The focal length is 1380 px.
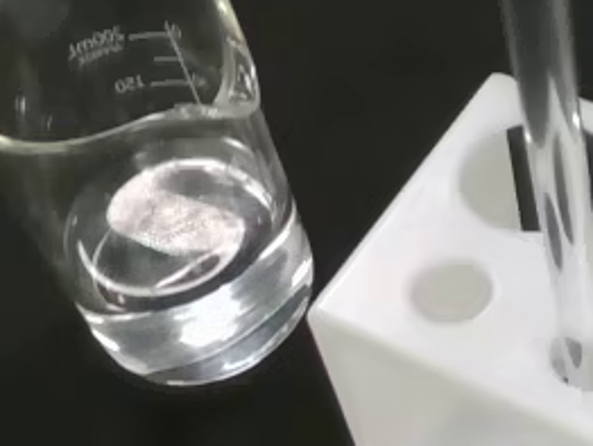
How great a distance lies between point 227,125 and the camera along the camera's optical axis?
307 mm

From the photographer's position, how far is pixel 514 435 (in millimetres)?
256

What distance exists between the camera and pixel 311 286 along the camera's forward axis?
380 millimetres

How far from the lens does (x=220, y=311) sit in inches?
13.86

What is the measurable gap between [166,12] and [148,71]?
0.022m

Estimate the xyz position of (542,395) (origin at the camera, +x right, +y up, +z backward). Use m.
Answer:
(0.044, -0.031, -0.244)

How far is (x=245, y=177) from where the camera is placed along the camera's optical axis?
0.335 m

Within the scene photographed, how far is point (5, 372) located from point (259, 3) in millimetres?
157

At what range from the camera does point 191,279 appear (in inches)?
13.49

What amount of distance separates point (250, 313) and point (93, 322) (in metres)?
0.041

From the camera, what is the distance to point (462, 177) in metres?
0.282

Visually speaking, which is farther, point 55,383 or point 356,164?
point 356,164

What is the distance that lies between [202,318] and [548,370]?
12.5 centimetres

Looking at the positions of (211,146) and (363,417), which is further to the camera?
(211,146)

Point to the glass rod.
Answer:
(557, 189)

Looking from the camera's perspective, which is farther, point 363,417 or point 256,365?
point 256,365

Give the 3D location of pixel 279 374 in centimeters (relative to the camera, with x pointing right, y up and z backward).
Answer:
(-0.5, -4.1, -37.0)

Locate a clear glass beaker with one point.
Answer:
[134, 166]

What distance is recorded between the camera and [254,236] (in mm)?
347
